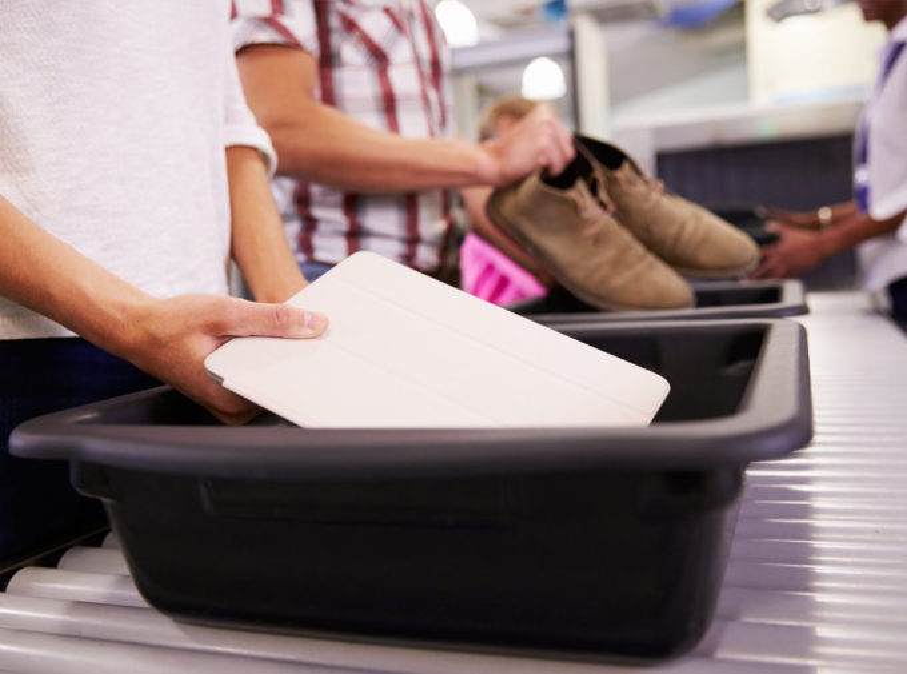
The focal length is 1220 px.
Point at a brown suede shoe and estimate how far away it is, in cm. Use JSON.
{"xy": [584, 243], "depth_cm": 125.1}
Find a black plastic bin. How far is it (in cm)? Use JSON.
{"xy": [452, 506], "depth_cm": 71.9}
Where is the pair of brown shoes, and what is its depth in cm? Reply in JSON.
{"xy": [618, 231], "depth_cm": 126.4}
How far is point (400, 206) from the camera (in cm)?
139.2
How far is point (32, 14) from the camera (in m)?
0.916
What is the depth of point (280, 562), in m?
0.757
